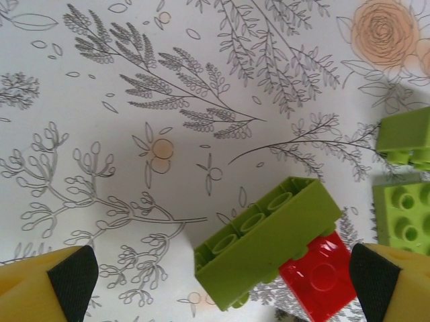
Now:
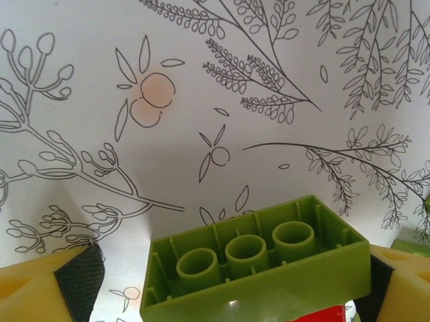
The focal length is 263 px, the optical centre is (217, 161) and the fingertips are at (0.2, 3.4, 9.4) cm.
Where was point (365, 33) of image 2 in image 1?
[269, 69]
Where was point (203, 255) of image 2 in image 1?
[227, 239]
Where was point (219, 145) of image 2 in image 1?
[212, 167]
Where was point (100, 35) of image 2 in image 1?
[122, 132]
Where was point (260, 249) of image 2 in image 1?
[261, 217]
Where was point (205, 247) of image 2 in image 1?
[228, 235]
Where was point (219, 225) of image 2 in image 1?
[234, 220]
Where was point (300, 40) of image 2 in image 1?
[233, 88]
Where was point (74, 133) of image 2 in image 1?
[123, 193]
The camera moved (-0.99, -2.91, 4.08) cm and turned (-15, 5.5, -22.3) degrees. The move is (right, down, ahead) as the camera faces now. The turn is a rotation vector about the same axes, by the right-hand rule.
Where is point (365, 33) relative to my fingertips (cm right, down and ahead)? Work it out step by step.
Same point in image 1: (269, 69)
Lens distortion: small
Without the rotation = (269, 69) rotated by (15, -5.5, 22.3) degrees = (297, 13)
Shift in x = 297 - 365 = -68 px
Pixels from centre = 297 - 217 = 80 px
Depth = (focal length · move right - pixels from centre · move ahead) / shift = (263 · (-0.99) - 80 · 4.08) / (-68) = (-260.37 - 326.4) / (-68) = -586.77 / (-68) = 8.6 cm
Right of the camera = (x - centre x) · depth / focal length = (365 - 217) · 8.6 / 263 = 4.8 cm
Down from the camera = (y - centre y) · depth / focal length = (33 - 161) · 8.6 / 263 = -4.2 cm
From the fingertips = (right, down, depth) - fingertips = (4.8, -4.2, 8.6) - (0.2, 3.4, 9.4) = (4.6, -7.6, -0.8) cm
Between the fingers? no
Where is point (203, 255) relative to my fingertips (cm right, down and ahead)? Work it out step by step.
Same point in image 1: (227, 239)
Lens distortion: small
Without the rotation = (227, 239) rotated by (15, -5.5, 22.3) degrees = (186, 163)
Shift in y = 163 - 255 = -92 px
Pixels from centre = 163 - 161 = 2 px
Depth = (focal length · move down - pixels from centre · move ahead) / shift = (263 · (-2.91) - 2 · 4.08) / (-92) = (-765.33 - 8.16) / (-92) = -773.49 / (-92) = 8.4 cm
Right of the camera = (x - centre x) · depth / focal length = (203 - 217) · 8.4 / 263 = -0.4 cm
Down from the camera = (y - centre y) · depth / focal length = (255 - 161) · 8.4 / 263 = 3.0 cm
From the fingertips = (right, down, depth) - fingertips = (-0.4, 3.0, 8.4) - (0.2, 3.4, 9.4) = (-0.6, -0.4, -1.0) cm
Between the fingers? yes
